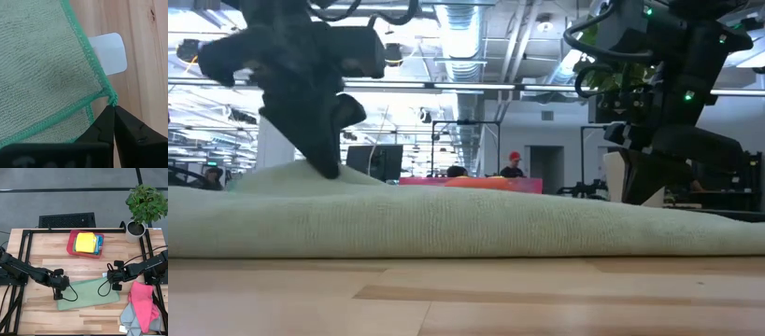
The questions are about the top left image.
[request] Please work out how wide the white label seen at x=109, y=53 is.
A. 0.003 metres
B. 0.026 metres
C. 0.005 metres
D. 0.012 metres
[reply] B. 0.026 metres
